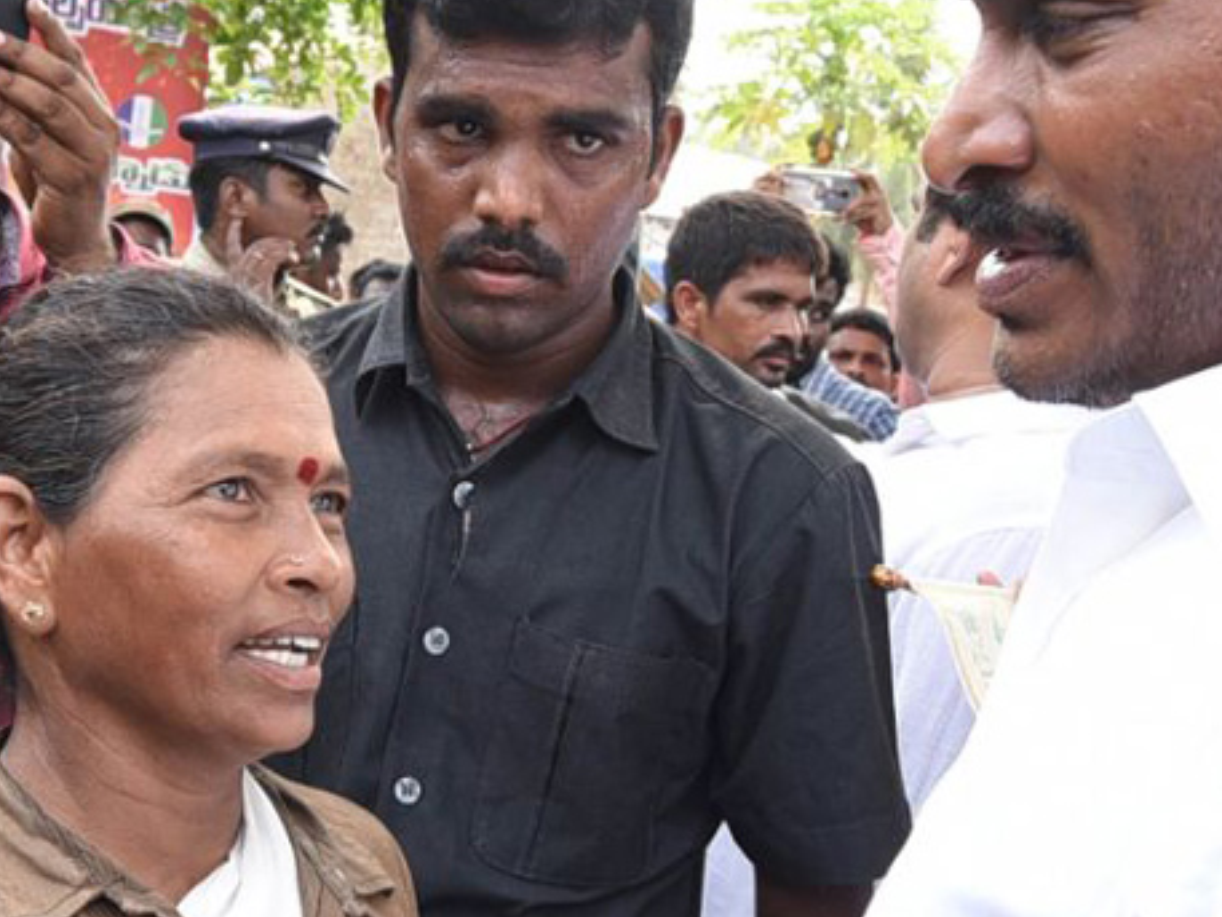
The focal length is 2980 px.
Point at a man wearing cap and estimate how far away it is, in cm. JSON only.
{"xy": [260, 196], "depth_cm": 429.1}
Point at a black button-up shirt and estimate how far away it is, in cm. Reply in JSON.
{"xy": [592, 712], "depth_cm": 172.3}
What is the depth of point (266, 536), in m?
1.552
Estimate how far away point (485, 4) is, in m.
1.831
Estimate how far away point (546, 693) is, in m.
1.733
